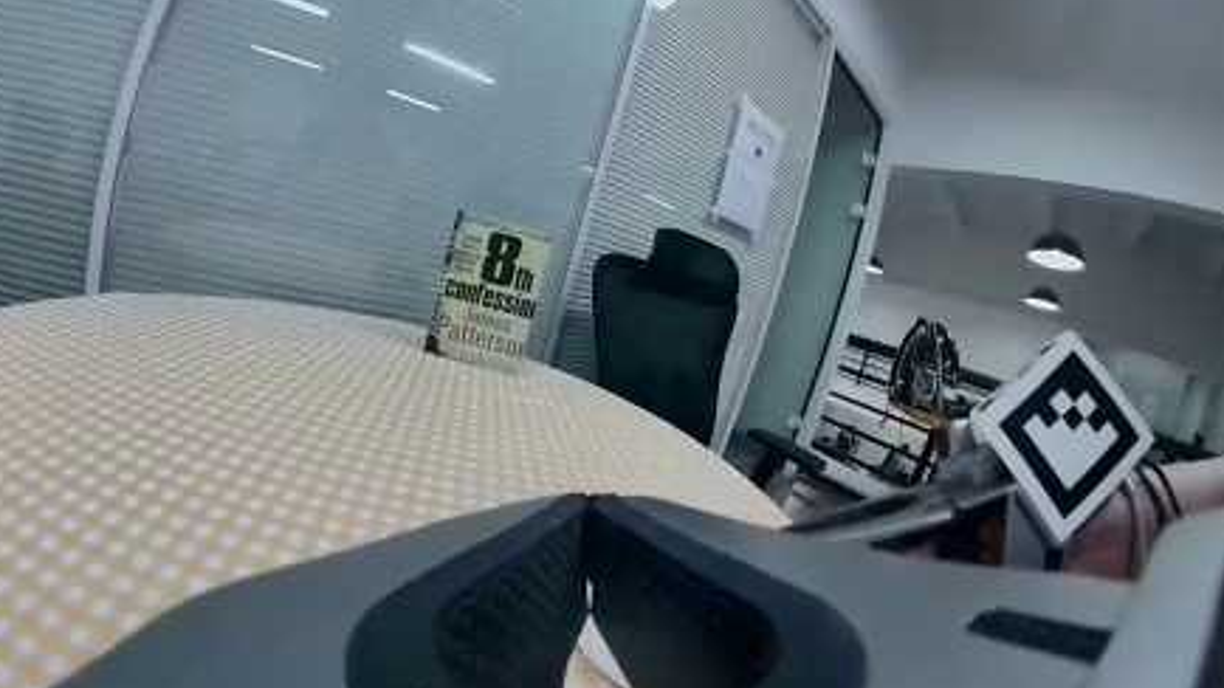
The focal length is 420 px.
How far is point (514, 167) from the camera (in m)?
1.024
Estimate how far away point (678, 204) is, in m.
1.368
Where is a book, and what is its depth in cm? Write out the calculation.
Pixel: (497, 297)
Opposite edges: (440, 281), (538, 308)
Apparent size = √((538 − 440)² + (308 − 281)²) = 102 px
Real size ≈ 17.1 cm
Depth = focal length × real size / apparent size = 420 × 17.1 / 102 = 70.4 cm
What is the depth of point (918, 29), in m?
2.177
